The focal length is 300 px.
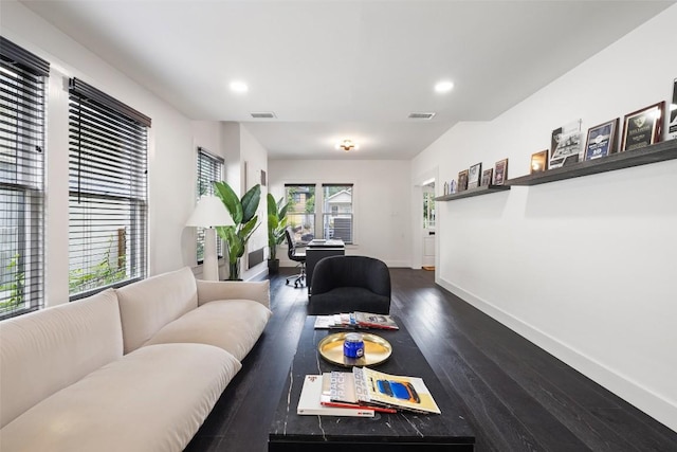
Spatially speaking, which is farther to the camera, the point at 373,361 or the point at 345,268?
the point at 345,268

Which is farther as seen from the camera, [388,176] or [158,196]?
[388,176]

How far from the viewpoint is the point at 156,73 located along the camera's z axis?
99.3 inches

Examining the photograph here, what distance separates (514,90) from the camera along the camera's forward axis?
287cm

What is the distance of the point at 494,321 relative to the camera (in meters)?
3.53

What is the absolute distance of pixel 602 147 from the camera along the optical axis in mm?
2193

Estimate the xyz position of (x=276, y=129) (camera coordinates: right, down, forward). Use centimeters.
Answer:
(-103, -160, 497)

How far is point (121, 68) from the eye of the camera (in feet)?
8.08

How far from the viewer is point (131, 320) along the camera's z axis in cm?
196

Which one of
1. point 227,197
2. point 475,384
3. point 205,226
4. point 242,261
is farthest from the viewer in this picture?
point 242,261

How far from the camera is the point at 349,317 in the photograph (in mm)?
2359

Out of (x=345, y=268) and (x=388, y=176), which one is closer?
(x=345, y=268)

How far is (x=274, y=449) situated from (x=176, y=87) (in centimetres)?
297

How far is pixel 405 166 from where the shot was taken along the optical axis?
755 cm

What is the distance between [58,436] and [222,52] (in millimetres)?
2327

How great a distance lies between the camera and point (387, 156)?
703cm

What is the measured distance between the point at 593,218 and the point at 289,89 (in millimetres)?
2766

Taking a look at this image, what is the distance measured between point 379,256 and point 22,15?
6777 mm

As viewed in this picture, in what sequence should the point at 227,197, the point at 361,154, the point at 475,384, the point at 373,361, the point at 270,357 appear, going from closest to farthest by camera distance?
the point at 373,361, the point at 475,384, the point at 270,357, the point at 227,197, the point at 361,154

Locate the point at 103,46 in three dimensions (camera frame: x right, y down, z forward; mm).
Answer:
(-1706, -1304, 2162)

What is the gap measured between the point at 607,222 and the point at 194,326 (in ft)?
10.2

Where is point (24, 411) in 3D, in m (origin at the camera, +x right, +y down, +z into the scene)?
(-1.27, 0.75, 1.21)

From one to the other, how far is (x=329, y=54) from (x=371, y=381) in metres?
2.19
